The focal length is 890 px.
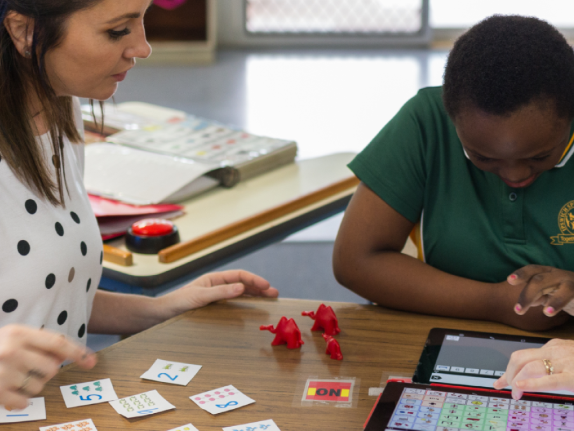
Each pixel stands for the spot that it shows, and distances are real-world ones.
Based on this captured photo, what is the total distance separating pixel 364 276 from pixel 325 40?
19.8ft

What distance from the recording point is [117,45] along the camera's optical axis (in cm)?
127

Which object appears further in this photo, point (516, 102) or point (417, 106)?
point (417, 106)

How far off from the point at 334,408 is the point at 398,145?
47 cm

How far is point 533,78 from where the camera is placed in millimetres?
1184

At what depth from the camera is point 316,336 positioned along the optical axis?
1339mm

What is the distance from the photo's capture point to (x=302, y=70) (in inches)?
256

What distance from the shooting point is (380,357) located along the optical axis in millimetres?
1267

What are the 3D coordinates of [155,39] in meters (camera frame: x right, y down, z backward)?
(-0.98, -1.32, -6.80)

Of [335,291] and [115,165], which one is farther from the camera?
[335,291]

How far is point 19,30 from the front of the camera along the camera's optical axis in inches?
48.7

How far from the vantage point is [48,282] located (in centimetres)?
132

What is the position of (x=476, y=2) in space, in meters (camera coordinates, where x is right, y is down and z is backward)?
(1.56, -1.76, -7.25)

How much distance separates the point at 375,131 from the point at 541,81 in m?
3.88

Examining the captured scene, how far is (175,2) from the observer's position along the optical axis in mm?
6714

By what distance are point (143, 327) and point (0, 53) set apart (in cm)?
52

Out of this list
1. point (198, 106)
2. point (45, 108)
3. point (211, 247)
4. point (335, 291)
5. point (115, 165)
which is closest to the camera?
point (45, 108)

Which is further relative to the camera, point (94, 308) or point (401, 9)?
point (401, 9)

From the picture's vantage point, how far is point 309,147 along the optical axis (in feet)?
15.4

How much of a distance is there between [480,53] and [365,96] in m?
4.52

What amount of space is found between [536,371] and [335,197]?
121 cm

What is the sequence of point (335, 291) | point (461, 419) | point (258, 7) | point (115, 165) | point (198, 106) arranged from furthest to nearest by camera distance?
point (258, 7)
point (198, 106)
point (335, 291)
point (115, 165)
point (461, 419)

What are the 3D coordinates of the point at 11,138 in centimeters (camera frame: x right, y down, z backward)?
(-38, -11, -128)
